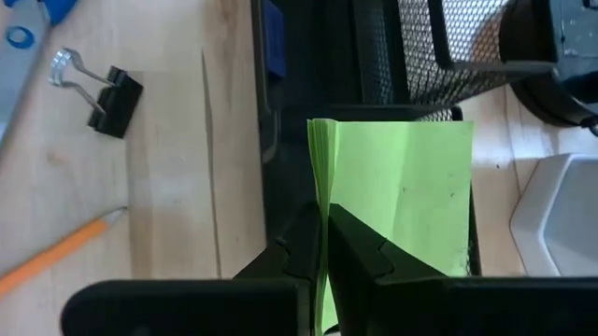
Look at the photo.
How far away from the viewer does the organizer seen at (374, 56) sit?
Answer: roughly 0.209m
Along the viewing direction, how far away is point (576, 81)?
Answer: roughly 0.228m
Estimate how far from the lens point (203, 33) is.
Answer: roughly 0.184m
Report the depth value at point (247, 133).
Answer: roughly 0.184m
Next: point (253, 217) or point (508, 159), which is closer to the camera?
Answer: point (253, 217)
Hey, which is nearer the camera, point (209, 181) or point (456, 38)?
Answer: point (209, 181)
